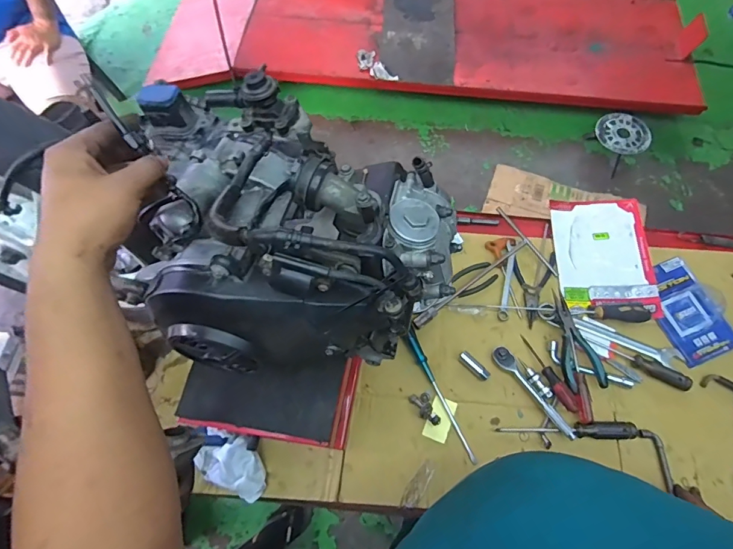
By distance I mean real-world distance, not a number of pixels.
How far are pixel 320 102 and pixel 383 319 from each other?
5.640 ft

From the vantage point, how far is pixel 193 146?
0.609 m

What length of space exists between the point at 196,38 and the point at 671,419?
7.866ft

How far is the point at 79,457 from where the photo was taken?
289 mm

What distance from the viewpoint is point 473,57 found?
1.888 m

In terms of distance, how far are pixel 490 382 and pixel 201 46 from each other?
212.3 cm

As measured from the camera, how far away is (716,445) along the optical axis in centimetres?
69.3

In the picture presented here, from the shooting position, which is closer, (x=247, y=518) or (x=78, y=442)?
(x=78, y=442)

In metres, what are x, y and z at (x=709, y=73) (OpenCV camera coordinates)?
(1.646, -0.967, 1.888)

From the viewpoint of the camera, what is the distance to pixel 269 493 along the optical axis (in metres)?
0.717

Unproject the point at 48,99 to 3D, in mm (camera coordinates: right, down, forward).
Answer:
(-993, -552, 1438)

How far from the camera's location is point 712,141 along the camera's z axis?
5.715 ft

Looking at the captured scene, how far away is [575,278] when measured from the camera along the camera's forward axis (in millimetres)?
841

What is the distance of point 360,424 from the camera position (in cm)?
75.8

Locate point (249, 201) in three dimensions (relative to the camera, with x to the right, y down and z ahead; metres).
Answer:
(-0.141, -0.090, 0.539)

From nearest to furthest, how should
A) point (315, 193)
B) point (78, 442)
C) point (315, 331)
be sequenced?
point (78, 442) < point (315, 193) < point (315, 331)

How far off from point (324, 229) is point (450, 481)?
1.653 feet

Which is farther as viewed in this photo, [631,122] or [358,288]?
[631,122]

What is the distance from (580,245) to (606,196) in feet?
3.298

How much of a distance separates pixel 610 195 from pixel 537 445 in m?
1.356

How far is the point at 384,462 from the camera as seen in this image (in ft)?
2.379

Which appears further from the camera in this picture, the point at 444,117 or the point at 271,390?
the point at 444,117

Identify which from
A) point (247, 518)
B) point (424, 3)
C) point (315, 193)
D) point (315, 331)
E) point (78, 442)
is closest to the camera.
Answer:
point (78, 442)
